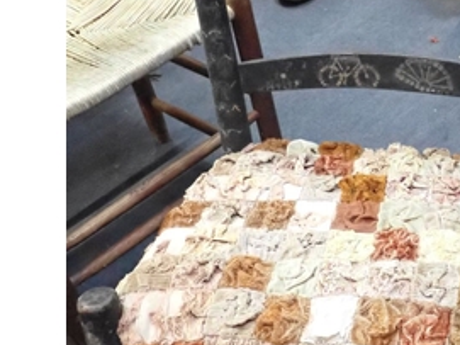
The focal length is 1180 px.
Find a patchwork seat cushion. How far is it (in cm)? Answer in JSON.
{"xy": [331, 272], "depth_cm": 122.5}
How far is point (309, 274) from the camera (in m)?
1.227
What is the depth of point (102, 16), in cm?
175.4
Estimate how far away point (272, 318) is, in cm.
118.5
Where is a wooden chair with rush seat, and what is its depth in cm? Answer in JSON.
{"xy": [128, 55], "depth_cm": 165.8}
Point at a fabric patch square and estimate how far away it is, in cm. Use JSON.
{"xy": [233, 311], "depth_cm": 120.4}
